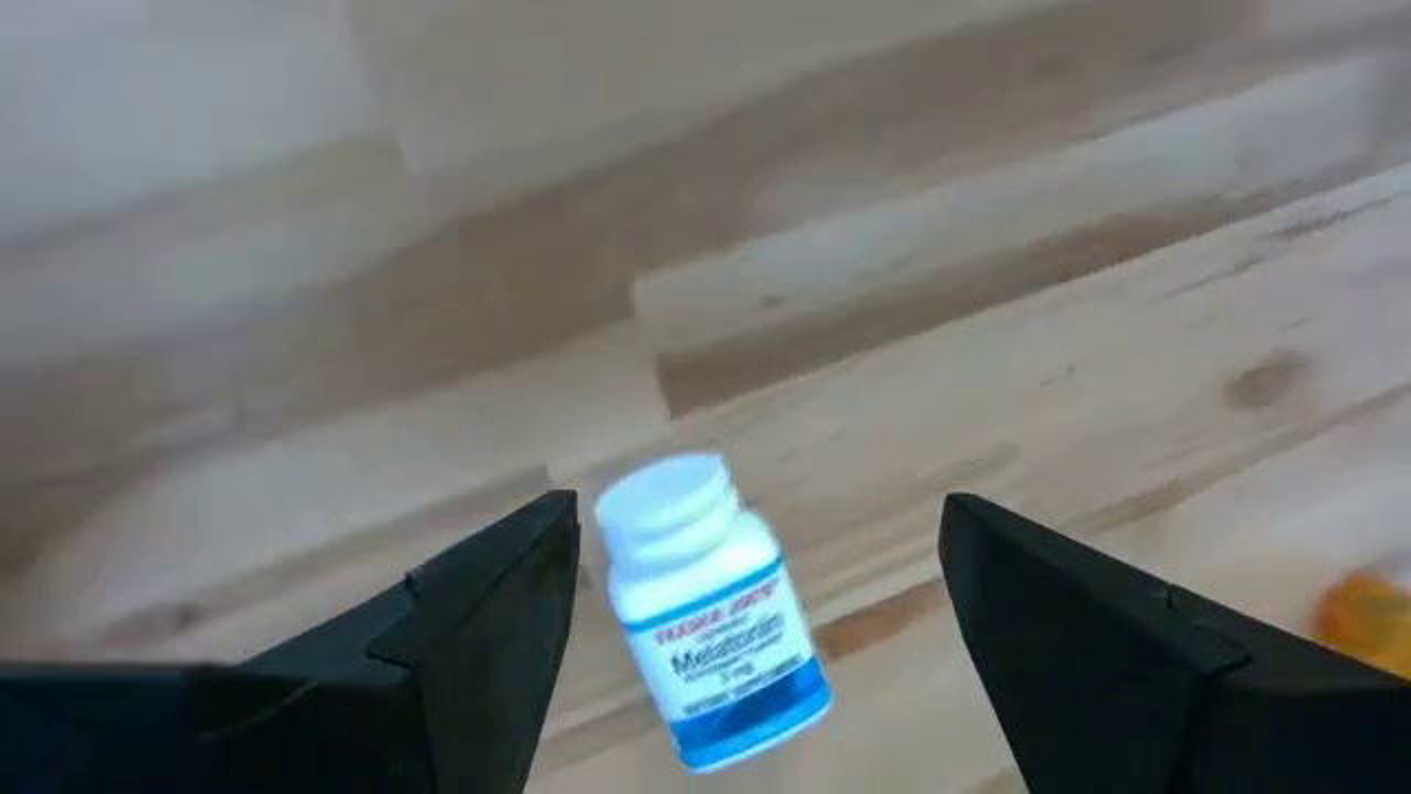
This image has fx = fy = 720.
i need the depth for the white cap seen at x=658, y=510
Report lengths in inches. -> 7.9 inches.
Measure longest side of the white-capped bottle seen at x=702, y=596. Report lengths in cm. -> I'd guess 8.8 centimetres.
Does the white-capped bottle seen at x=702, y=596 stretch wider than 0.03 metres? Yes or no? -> yes
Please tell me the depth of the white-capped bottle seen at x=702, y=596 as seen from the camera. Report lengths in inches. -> Roughly 7.6 inches from the viewpoint.
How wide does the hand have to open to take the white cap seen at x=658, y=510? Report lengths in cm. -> Just about 4.0 centimetres.
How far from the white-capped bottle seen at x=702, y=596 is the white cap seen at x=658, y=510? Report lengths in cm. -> Somewhere around 2.7 centimetres.
